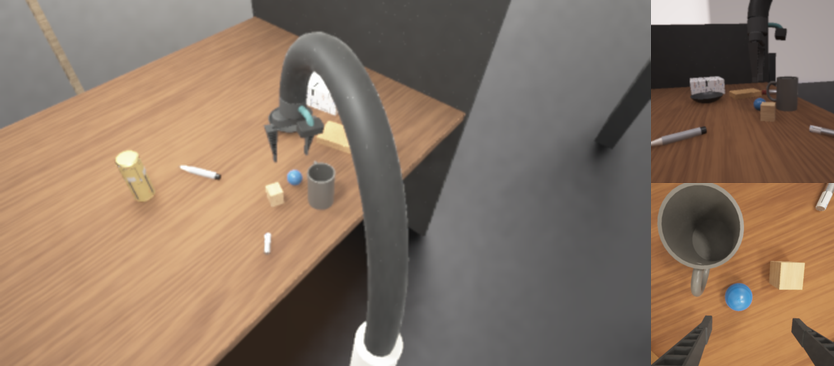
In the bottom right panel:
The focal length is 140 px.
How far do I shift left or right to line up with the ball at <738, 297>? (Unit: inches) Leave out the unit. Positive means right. -0.5
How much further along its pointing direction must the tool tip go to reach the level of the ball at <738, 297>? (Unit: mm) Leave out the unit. 54
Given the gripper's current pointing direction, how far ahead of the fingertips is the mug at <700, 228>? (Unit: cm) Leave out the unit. 8.5
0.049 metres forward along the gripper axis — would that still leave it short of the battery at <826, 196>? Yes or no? Yes.
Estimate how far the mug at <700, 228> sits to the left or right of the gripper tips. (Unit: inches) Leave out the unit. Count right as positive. -2.7
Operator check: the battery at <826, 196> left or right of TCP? right
